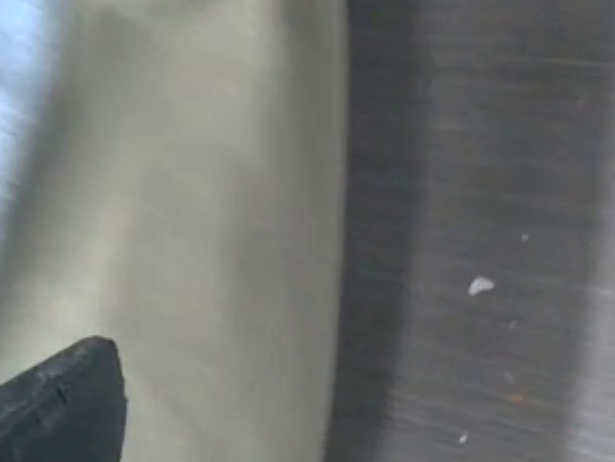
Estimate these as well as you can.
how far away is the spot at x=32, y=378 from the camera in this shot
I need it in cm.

Roughly 12.9 centimeters from the viewpoint.

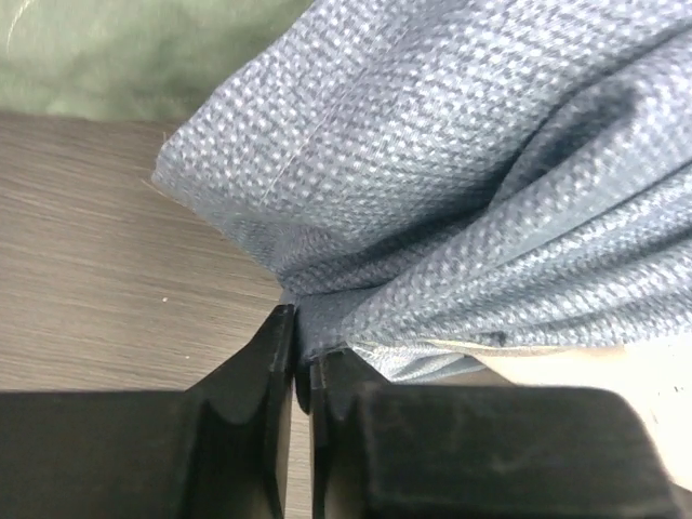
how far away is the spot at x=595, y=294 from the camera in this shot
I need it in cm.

Roughly 11.2 centimeters from the viewpoint.

